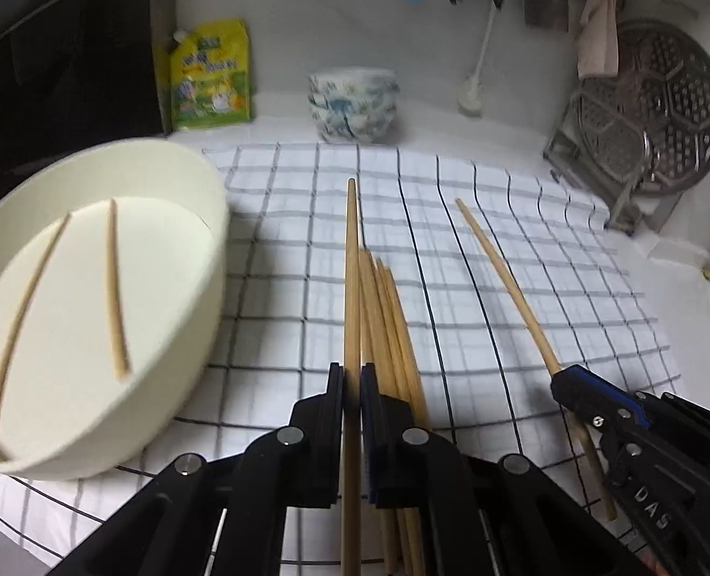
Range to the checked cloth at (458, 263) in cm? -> 28.7 cm.
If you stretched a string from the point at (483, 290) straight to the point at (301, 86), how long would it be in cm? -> 41.5 cm.
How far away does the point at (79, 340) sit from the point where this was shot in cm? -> 16.1 cm.
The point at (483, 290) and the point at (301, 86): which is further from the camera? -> The point at (301, 86).
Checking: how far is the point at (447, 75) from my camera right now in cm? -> 43.5 cm.
